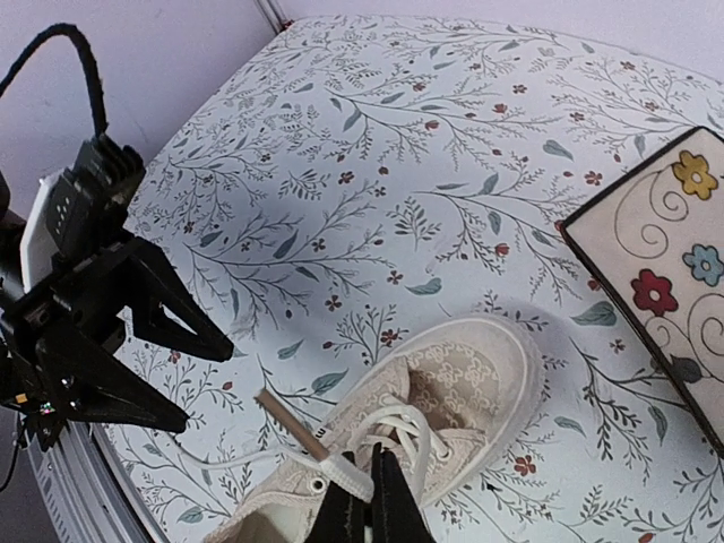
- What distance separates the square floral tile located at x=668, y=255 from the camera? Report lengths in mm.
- Its depth is about 224 millimeters.
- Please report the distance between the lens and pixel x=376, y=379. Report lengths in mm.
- Approximately 225 millimeters.
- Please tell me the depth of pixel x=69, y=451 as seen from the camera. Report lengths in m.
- About 0.342 meters.
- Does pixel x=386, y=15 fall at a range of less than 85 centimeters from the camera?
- Yes
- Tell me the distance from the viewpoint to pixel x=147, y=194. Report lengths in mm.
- About 522 millimeters from the camera.
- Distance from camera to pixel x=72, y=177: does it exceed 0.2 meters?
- No
